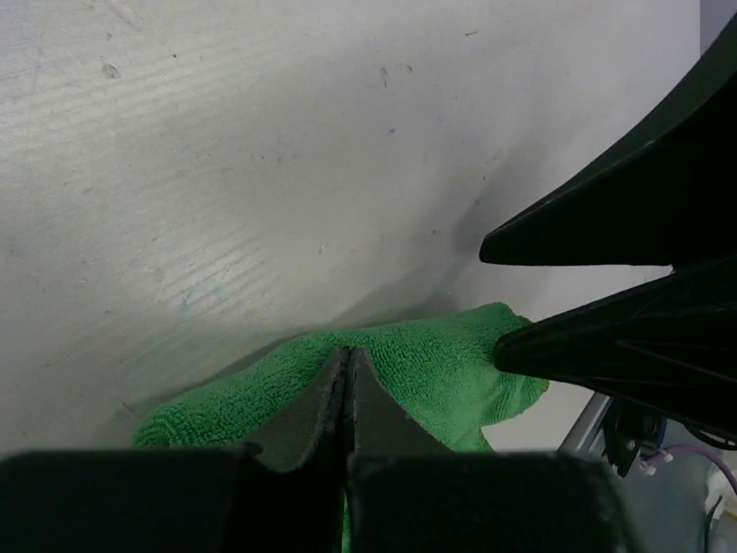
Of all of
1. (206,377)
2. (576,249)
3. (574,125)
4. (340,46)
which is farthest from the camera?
(574,125)

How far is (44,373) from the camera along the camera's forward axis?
10.8 cm

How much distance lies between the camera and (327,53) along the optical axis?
0.154m

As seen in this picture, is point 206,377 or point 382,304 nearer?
point 206,377

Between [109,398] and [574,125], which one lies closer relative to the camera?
[109,398]

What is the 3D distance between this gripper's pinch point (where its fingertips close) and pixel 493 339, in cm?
5.4

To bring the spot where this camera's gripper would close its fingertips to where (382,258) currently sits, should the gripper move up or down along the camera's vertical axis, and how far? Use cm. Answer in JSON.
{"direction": "up", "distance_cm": 3.3}

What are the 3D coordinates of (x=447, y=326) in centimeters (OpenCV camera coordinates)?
(2.6, 1.7, 16.4)

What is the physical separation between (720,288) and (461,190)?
0.119 metres

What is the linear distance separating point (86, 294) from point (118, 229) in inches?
0.71

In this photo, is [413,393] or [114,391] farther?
[413,393]

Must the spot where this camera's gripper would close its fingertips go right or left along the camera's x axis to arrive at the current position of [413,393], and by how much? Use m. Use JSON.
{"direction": "right", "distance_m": 0.021}

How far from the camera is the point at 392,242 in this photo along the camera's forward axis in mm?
184

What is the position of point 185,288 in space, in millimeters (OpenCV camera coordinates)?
(-55, 2, 129)

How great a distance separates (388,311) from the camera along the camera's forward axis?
0.614ft

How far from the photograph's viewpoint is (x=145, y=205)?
0.394 feet

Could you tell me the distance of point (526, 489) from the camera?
0.031 metres

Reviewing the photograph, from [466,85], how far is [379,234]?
0.088m

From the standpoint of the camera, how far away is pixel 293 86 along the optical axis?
146mm

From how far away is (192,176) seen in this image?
5.03 inches

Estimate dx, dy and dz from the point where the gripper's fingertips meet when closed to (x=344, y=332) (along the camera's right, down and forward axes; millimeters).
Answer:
(-2, -7, 6)

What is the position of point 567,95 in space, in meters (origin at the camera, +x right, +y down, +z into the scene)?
(0.118, -0.114, 0.275)

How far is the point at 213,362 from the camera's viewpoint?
137 millimetres

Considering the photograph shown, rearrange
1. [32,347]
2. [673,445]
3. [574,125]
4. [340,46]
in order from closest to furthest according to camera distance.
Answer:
[32,347]
[340,46]
[574,125]
[673,445]

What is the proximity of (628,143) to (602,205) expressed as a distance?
2.3 cm

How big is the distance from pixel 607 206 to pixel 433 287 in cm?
7.8

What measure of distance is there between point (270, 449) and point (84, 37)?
0.107 m
